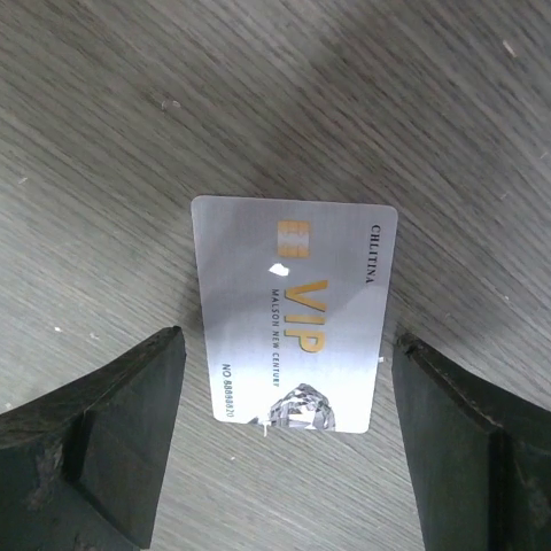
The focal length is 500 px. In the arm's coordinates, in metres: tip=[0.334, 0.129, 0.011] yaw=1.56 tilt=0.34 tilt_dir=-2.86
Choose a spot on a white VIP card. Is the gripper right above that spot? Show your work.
White VIP card: pixel (293, 255)
Where the gripper would land: (287, 336)
Error right in the image ≈ 0.002 m
Error up in the image ≈ 0.029 m
Image right, in the arm's axes = (cos(yaw), sin(yaw)) = (cos(1.56), sin(1.56)) = (0.011, 1.000)
Image up, in the arm's axes = (-sin(yaw), cos(yaw)) = (-1.000, 0.011)
Move = error right × image right + error up × image up = 0.002 × (0.011, 1.000) + 0.029 × (-1.000, 0.011) = (-0.029, 0.002) m
Goal = tip + move = (0.334, 0.129) + (-0.029, 0.002) = (0.305, 0.131) m
Distance to move = √((-0.029)² + 0.002²) = 0.029 m
Lined up (within 0.02 m)? 0.029 ≥ 0.02, so no
